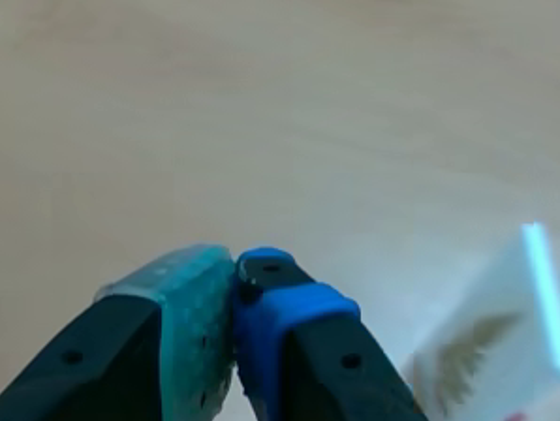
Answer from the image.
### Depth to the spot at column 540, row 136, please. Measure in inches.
That's 17.9 in.

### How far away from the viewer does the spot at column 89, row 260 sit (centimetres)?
Approximately 37.0 cm.

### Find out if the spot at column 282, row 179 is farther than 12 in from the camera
yes

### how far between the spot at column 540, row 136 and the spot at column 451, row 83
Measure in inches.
Close to 2.5 in.

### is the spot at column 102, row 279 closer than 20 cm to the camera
no

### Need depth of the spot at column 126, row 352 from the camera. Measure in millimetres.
It's roughly 93 mm from the lens.

